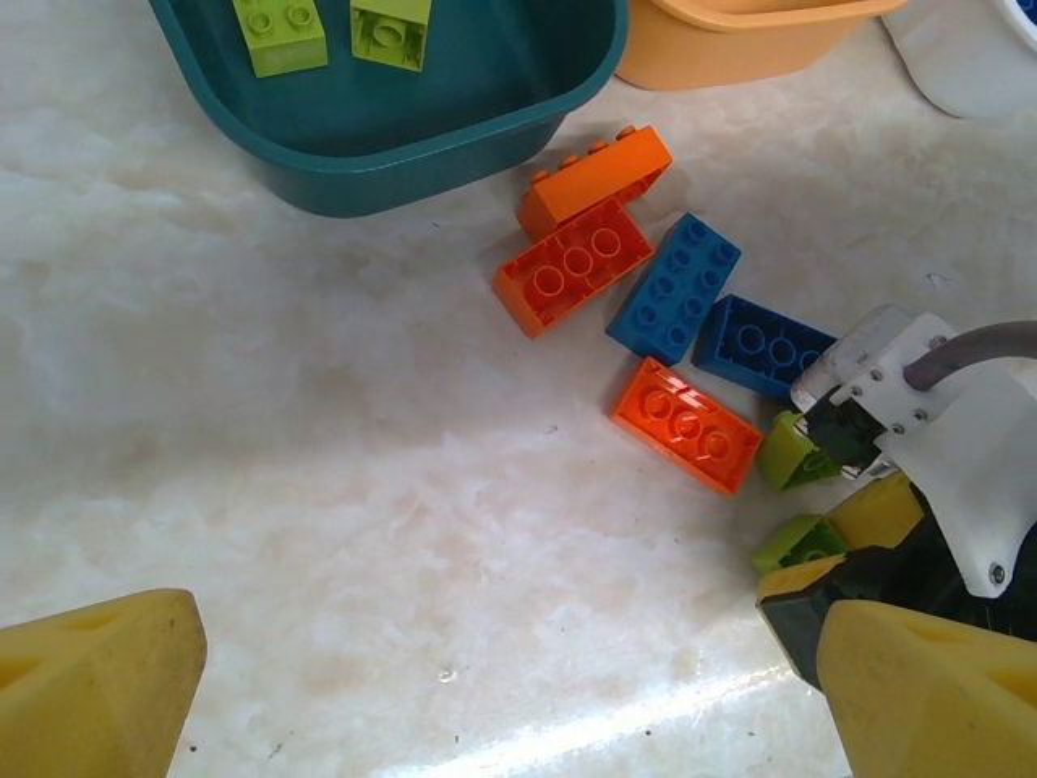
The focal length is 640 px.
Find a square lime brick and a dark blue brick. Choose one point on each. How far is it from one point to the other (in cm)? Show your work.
Square lime brick: pixel (391, 28), depth ≈ 27.2 cm
Dark blue brick: pixel (660, 316), depth ≈ 27.3 cm
Difference across the image ≈ 17.0 cm
Depth difference = 27.3 - 27.2 = 0.1 cm
Distance = sqrt(difference across the image^2 + depth difference^2) = sqrt(17.0^2 + 0.1^2) = 17.0 cm
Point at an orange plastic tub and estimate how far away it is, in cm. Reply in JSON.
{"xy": [686, 44], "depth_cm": 27.1}
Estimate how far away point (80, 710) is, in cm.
6.9
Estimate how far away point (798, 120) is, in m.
0.333
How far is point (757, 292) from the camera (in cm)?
31.0
